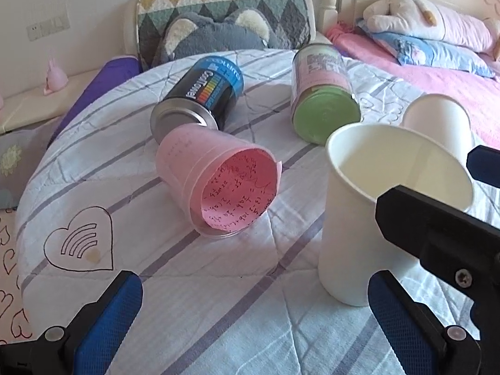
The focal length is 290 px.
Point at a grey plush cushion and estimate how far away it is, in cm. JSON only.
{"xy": [23, 147], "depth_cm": 77.2}
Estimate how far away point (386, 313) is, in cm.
9.1
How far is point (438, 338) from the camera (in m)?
0.061
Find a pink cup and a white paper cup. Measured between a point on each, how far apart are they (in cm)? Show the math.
Pink cup: at (240, 189), depth ~ 22.1 cm
White paper cup: at (371, 158), depth ~ 14.6 cm
Gap in the image plane ~ 7.6 cm
Depth gap = 22.1 - 14.6 = 7.5 cm
Distance = sqrt(gap in the image plane**2 + depth gap**2) = sqrt(7.6**2 + 7.5**2) = 10.7 cm
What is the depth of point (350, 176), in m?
0.146
